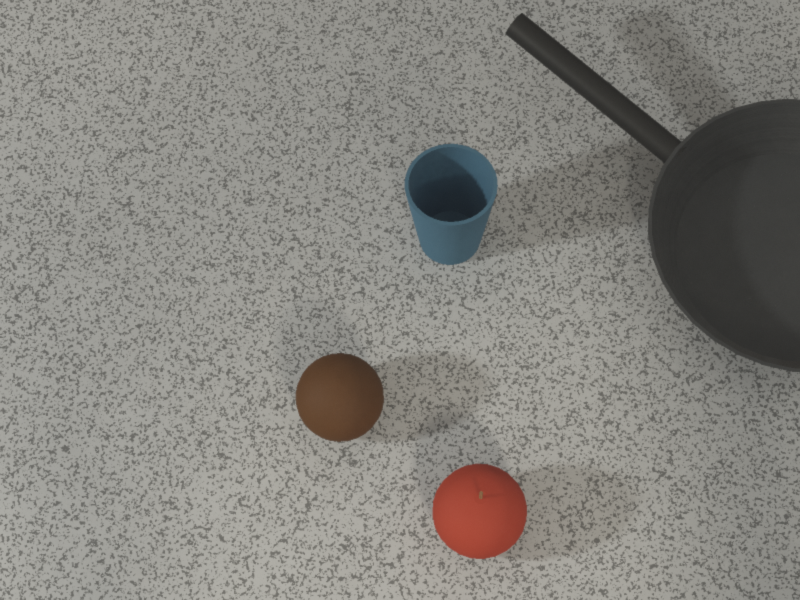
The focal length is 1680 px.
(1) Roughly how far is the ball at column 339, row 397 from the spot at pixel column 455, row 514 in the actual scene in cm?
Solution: 12 cm
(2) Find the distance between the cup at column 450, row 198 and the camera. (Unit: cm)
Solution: 135 cm
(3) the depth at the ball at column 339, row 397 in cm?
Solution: 123 cm
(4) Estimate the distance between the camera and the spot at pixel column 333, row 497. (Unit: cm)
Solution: 127 cm
